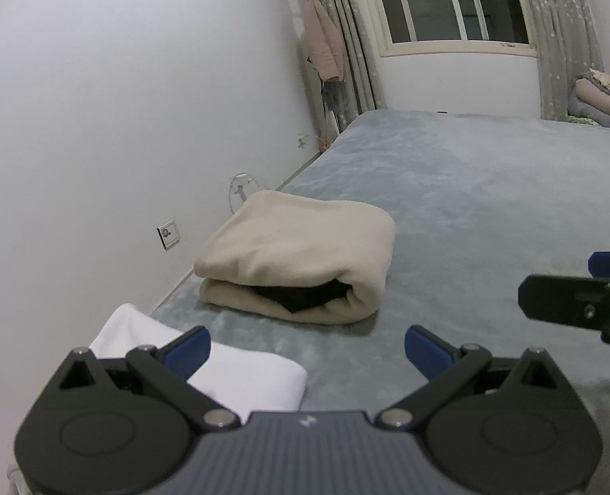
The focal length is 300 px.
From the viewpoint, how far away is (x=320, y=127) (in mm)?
2462

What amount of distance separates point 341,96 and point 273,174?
1010 millimetres

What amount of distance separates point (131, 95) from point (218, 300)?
3.256ft

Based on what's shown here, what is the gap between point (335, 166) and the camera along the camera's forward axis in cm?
69.9

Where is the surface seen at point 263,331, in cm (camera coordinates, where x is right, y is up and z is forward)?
(-3.9, -7.9, 27.1)

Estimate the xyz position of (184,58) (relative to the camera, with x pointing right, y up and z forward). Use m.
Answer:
(-0.541, 0.861, 1.071)

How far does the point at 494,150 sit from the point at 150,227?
1.151m

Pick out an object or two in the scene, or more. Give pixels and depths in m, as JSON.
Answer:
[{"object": "white folded cloth", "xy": [244, 379], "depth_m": 0.191}, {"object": "beige folded garment", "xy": [296, 251], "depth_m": 0.270}, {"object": "bed", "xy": [481, 206], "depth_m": 0.409}, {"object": "wall", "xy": [120, 123], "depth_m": 0.836}]

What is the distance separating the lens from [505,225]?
13.90 inches

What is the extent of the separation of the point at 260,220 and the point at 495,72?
2.645 m

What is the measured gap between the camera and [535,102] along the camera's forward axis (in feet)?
5.817

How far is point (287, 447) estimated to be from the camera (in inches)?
2.01

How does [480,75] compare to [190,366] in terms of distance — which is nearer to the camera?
[190,366]

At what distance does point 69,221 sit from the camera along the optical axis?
2.278 ft

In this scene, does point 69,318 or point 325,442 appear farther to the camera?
point 69,318

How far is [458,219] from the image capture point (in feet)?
1.286

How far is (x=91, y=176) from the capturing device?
75.8 cm

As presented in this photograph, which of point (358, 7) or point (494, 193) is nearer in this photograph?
point (494, 193)
